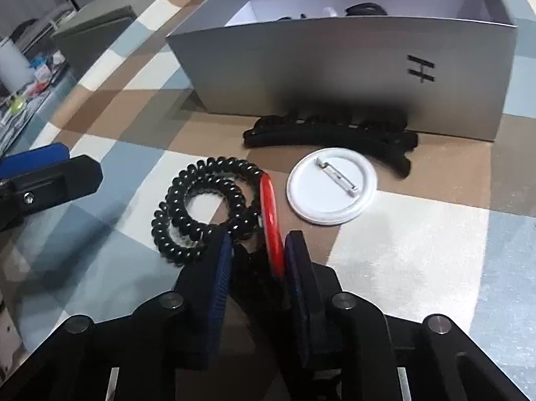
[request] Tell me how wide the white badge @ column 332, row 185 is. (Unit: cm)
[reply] It measures about 4.3 cm.
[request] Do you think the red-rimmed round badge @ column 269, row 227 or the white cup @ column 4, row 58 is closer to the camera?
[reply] That would be the red-rimmed round badge.
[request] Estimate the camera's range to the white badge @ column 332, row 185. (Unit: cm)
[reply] Its depth is about 14.4 cm.
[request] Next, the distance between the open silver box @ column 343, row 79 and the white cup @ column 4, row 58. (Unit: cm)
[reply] Just about 125.5 cm.
